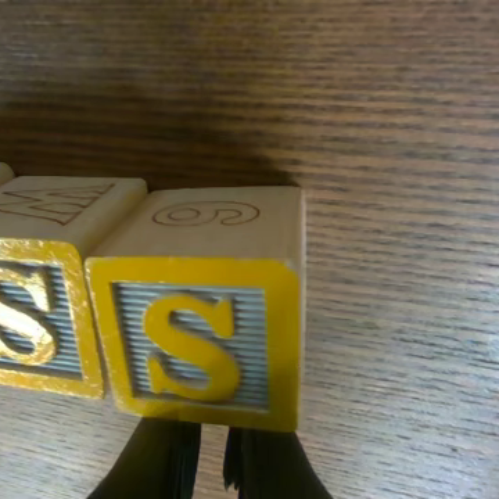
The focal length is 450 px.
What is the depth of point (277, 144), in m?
0.08
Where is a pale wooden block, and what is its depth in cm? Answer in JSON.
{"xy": [194, 270], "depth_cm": 6.1}
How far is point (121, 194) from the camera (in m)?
0.08
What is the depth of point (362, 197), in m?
0.08
